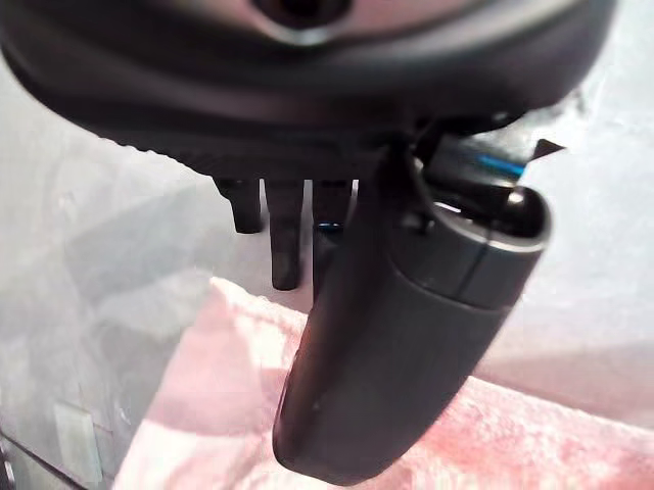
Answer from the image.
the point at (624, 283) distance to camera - 4.1 inches
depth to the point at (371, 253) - 2.4 inches
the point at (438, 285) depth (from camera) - 2.1 inches
